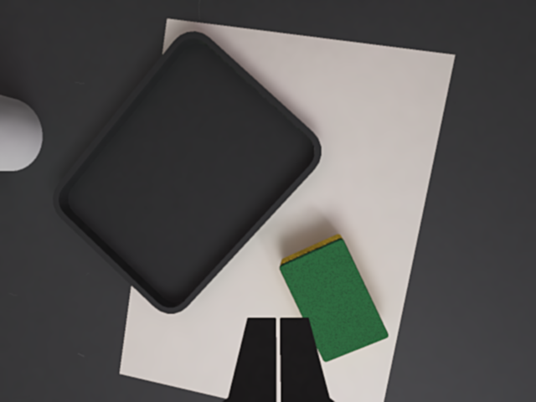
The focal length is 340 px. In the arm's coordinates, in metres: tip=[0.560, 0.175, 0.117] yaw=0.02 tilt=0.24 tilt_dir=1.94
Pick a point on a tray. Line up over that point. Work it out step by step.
Tray: at (185, 172)
Going straight down, the gripper lands at: (296, 230)
Offset right in the picture ≈ -0.105 m
Offset up in the picture ≈ 0.055 m
Picture right, in the arm's axes = (cos(yaw), sin(yaw)) = (cos(0.02), sin(0.02)) = (1.000, 0.020)
Picture up, in the arm's axes = (-sin(yaw), cos(yaw)) = (-0.020, 1.000)
Move = offset right × picture right + offset up × picture up = -0.105 × (1.000, 0.020) + 0.055 × (-0.020, 1.000) = (-0.106, 0.053) m
Target = tip + move = (0.560, 0.175) + (-0.106, 0.053) = (0.454, 0.228) m
Length of the move = √((-0.106)² + 0.053²) = 0.119 m
Already lined up (within 0.02 m)? 0.119 ≥ 0.02, so no
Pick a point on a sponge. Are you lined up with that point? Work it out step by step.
Sponge: at (332, 298)
Going straight down, the gripper lands at: (296, 230)
Offset right in the picture ≈ 0.031 m
Offset up in the picture ≈ -0.054 m
Picture right, in the arm's axes = (cos(yaw), sin(yaw)) = (cos(0.02), sin(0.02)) = (1.000, 0.020)
Picture up, in the arm's axes = (-sin(yaw), cos(yaw)) = (-0.020, 1.000)
Move = offset right × picture right + offset up × picture up = 0.031 × (1.000, 0.020) + (-0.054) × (-0.020, 1.000) = (0.032, -0.053) m
Target = tip + move = (0.560, 0.175) + (0.032, -0.053) = (0.592, 0.122) m
Length of the move = √(0.032² + (-0.053)²) = 0.062 m
Lined up (within 0.02 m)? 0.062 ≥ 0.02, so no
